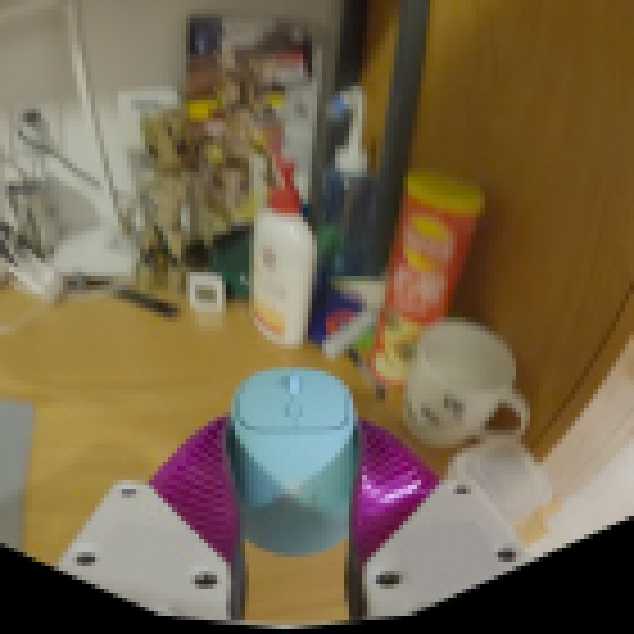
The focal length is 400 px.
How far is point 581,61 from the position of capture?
7.82 inches

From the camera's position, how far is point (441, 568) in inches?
2.78

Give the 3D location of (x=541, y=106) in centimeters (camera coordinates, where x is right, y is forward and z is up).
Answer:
(19.2, 25.5, 16.6)

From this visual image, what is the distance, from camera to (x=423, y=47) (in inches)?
14.54

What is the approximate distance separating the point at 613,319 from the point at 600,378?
1.85 inches

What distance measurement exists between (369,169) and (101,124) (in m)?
0.408

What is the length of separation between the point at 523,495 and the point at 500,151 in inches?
11.84

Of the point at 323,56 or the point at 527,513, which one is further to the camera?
the point at 323,56

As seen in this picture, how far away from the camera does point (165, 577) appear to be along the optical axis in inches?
2.61

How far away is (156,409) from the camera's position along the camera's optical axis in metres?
0.355

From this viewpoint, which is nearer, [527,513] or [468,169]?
[527,513]

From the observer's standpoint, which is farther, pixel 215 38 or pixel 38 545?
pixel 215 38

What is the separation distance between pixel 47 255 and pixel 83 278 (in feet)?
0.323

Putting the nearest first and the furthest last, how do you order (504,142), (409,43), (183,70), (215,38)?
(504,142), (409,43), (215,38), (183,70)

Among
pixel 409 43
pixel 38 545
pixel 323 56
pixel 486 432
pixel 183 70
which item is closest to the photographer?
pixel 38 545

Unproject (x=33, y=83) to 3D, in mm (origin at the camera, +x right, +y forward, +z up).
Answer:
(-427, 404, 343)

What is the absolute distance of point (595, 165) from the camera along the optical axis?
0.730 ft

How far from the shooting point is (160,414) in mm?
352

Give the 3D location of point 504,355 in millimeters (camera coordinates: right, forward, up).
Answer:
(174, 337, -39)

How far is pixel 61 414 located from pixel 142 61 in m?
0.493

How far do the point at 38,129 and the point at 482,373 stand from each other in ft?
2.229

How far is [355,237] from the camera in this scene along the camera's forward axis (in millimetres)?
533

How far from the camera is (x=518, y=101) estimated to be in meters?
0.277
